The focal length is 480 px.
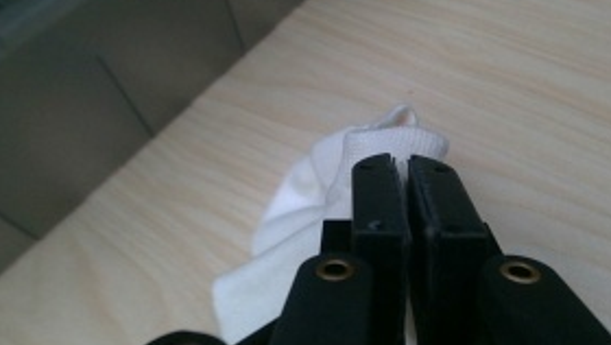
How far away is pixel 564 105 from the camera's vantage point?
0.605ft

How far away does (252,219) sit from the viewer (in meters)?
0.183

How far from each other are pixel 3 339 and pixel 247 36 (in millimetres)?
153

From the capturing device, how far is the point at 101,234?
19.2cm

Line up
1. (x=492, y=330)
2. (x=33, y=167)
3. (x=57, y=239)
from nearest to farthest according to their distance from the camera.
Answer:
(x=492, y=330) → (x=33, y=167) → (x=57, y=239)

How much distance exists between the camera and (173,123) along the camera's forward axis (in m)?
0.218

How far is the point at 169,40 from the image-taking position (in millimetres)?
192

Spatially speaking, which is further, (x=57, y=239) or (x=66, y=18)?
(x=57, y=239)

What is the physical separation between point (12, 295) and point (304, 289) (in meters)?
0.162

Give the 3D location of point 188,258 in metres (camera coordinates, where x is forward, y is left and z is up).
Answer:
(0.179, 0.042, -0.031)

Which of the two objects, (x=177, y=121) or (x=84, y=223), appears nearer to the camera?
(x=84, y=223)

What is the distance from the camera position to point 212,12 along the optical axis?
20.2 centimetres

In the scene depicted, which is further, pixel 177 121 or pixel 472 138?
pixel 177 121

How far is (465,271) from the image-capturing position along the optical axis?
0.071 metres

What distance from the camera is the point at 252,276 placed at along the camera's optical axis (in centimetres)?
15.0

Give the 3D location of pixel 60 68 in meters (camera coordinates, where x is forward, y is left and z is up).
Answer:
(0.162, 0.080, 0.034)

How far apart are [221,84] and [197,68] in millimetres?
17

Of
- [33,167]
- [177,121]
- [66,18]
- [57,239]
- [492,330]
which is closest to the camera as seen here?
[492,330]

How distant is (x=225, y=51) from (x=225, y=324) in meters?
0.126

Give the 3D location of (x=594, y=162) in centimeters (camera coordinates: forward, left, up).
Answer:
(16.8, -10.9, 0.4)

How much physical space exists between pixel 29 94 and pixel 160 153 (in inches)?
2.34

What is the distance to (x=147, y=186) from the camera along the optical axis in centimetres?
20.1

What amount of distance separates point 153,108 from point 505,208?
14.6 centimetres
